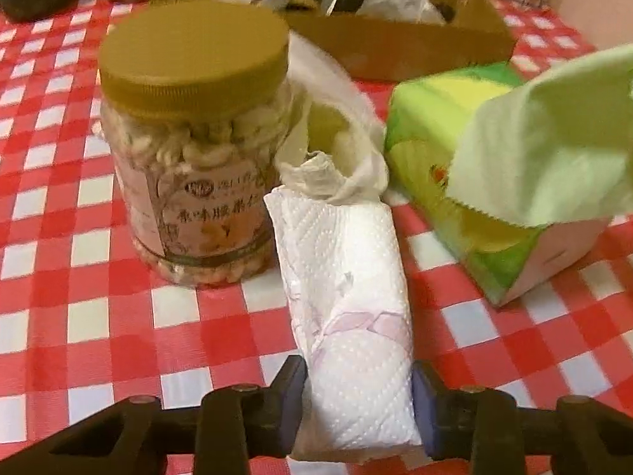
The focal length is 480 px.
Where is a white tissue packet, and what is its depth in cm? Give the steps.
Location: (339, 256)
Opposite edges: (292, 326), (410, 314)
Span in pixels = √((410 - 292)² + (326 - 314)²) = 119 px
Real span ≈ 4.1 cm
Depth = focal length · real span / span in pixels = 480 · 4.1 / 119 = 16.5 cm
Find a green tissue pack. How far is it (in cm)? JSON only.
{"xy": [505, 259], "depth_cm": 24.4}
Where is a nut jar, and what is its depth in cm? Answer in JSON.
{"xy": [198, 104], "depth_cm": 17.9}
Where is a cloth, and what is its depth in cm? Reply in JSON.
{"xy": [597, 138], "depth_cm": 18.2}
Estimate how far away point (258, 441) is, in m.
0.096
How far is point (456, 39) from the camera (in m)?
0.377
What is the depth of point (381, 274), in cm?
17.4
